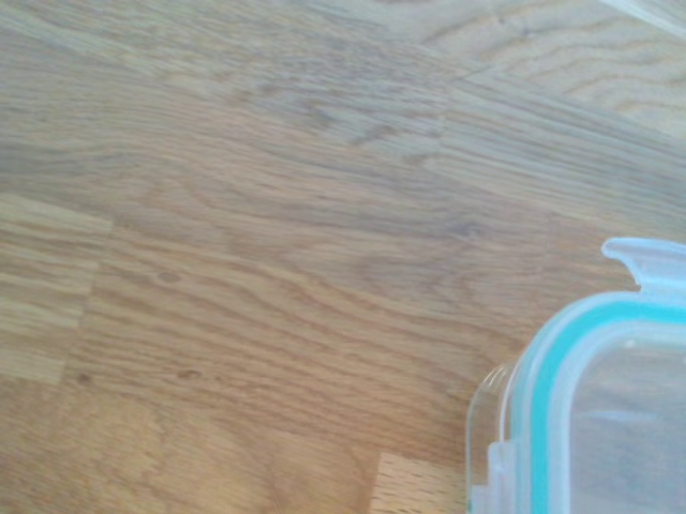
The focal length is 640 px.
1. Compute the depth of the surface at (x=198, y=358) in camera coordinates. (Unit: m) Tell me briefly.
The surface at (x=198, y=358) lies at roughly 0.199 m from the camera.
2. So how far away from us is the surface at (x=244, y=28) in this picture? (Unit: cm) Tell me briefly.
The distance from the camera to the surface at (x=244, y=28) is 22.5 cm.
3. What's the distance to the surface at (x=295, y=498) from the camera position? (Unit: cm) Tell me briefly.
The surface at (x=295, y=498) sits 20.0 cm from the camera.
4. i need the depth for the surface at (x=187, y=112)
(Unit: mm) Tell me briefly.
Relative to the camera, the surface at (x=187, y=112) sits at a depth of 213 mm.
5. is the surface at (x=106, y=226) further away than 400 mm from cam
no
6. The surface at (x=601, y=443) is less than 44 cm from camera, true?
yes
